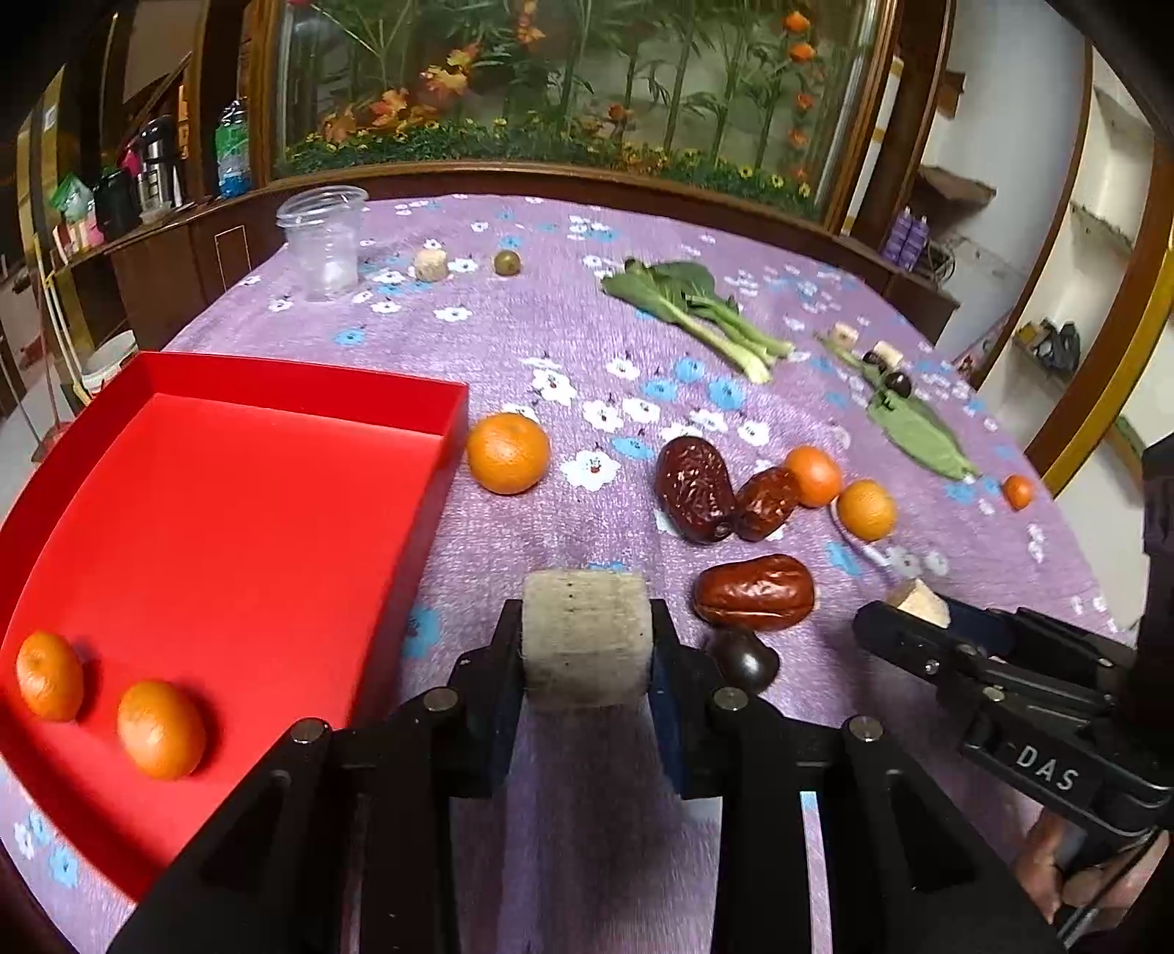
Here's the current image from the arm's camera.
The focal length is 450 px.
Moving the red tray located at 226,531 over to the glossy dark jujube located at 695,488 requires a horizontal shift in the frame to the right.
Compared with the red tray located at 226,531, the purple flowered cloth located at 585,856 sits to the right in the photo.
the glossy dark jujube is the destination; in depth from the camera, the purple flowered cloth located at 585,856 goes farther
the on-screen vertical direction for getting the purple flowered cloth located at 585,856 to the red tray located at 226,531 is up
The vertical direction in the picture that takes the purple flowered cloth located at 585,856 to the glossy dark jujube is up.
